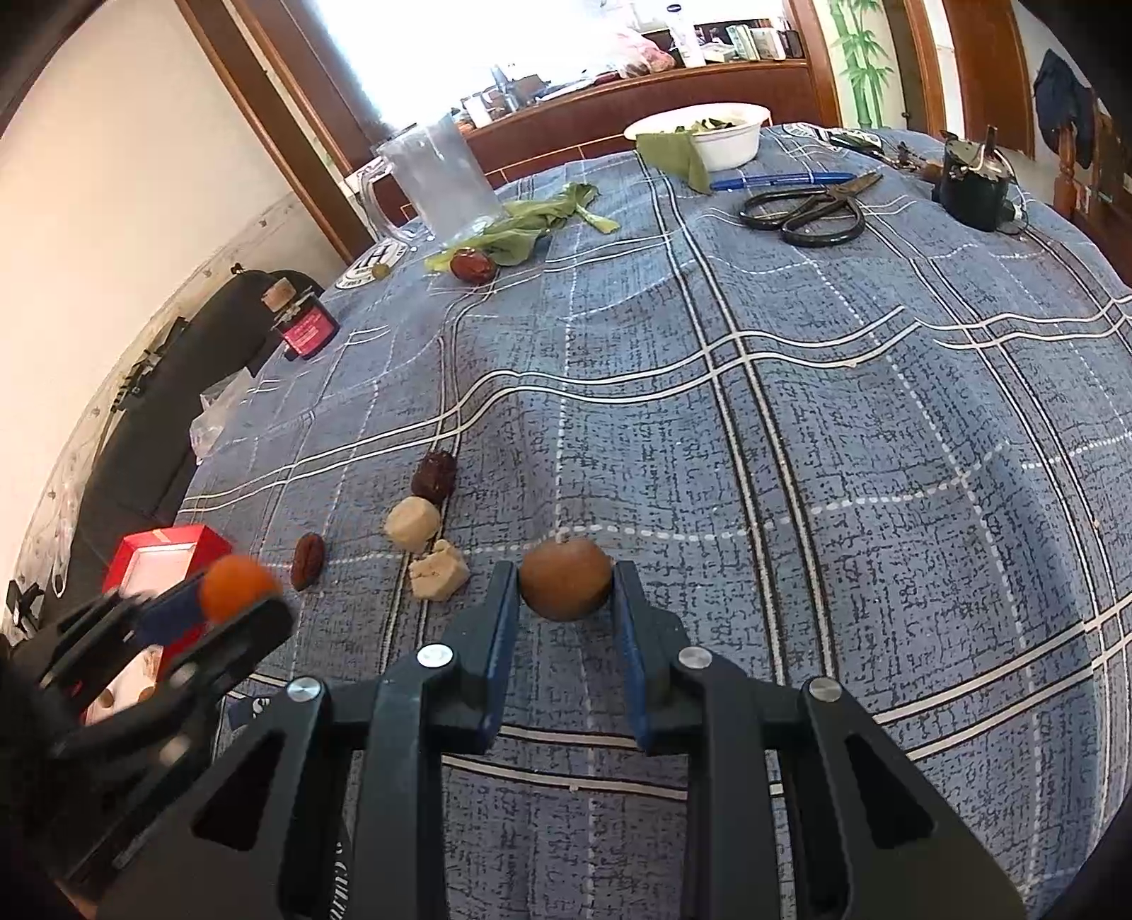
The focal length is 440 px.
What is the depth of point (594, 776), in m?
0.105
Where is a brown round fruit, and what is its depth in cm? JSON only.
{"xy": [564, 578], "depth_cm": 10.9}
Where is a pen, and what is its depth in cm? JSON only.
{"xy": [777, 180], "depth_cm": 26.8}
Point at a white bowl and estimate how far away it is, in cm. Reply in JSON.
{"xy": [707, 141], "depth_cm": 27.9}
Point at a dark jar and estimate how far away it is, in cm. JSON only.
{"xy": [305, 328], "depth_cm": 38.2}
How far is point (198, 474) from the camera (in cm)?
35.5
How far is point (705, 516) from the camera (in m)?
0.142
